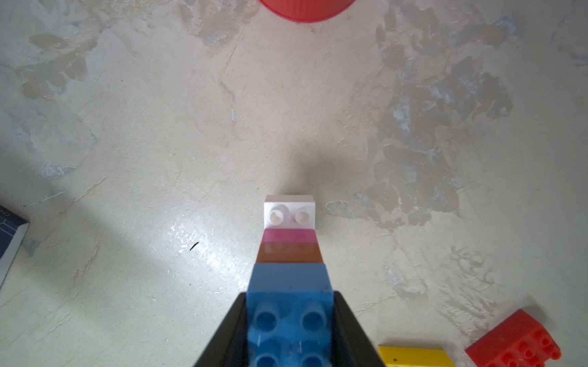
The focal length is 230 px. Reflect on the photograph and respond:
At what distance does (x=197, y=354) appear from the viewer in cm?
22.6

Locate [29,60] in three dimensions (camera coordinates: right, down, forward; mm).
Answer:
(-215, -93, 179)

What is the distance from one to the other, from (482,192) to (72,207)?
0.362 m

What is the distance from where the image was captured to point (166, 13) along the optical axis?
0.579 ft

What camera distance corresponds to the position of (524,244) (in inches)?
8.37

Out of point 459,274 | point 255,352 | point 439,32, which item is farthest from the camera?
point 459,274

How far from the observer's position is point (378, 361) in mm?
64

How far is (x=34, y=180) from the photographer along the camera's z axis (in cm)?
19.4

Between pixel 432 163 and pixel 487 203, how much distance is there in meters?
0.062

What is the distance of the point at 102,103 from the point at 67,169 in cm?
6.3

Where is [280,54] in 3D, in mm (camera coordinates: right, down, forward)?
(-11, -98, 184)

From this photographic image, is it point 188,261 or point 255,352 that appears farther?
point 188,261

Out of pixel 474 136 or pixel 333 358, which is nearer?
pixel 333 358

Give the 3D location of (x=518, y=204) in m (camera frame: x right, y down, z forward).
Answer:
(0.199, 0.017, 0.207)

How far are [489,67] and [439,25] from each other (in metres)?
0.053

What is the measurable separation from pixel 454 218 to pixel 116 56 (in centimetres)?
31.4

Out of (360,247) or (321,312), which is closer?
(321,312)

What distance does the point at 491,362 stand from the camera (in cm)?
20.9

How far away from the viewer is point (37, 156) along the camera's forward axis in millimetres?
191

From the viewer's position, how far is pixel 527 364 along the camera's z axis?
0.209 meters

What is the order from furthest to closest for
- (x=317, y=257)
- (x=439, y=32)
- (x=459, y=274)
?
1. (x=459, y=274)
2. (x=439, y=32)
3. (x=317, y=257)

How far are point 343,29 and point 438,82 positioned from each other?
3.48 inches

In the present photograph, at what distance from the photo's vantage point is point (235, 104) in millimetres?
189
